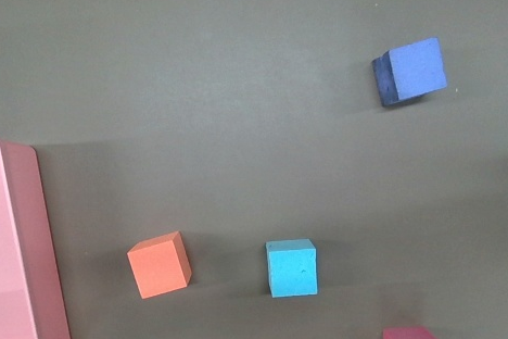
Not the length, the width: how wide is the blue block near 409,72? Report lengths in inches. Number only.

3.0

